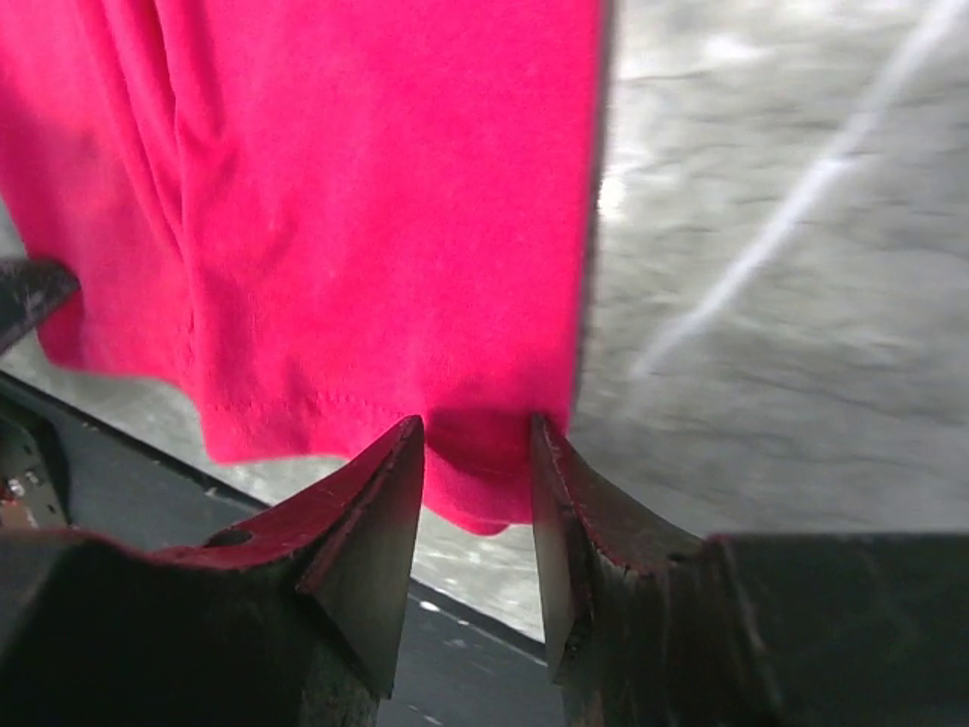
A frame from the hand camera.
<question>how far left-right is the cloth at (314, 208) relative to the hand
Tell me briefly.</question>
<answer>Approximately 4.1 cm to the left.</answer>
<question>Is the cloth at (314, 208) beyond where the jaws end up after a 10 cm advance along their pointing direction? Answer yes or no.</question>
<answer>No.</answer>
